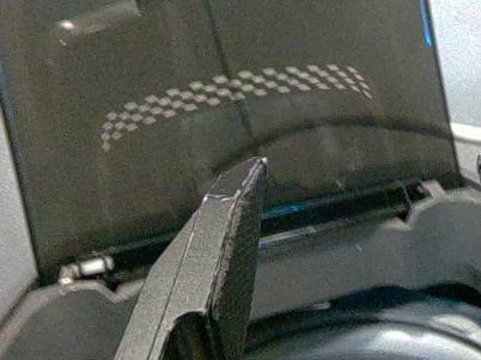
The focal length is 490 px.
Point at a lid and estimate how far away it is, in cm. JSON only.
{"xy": [156, 63], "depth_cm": 47.5}
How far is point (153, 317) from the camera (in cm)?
6.9
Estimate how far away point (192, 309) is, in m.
0.07
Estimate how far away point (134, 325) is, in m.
0.07
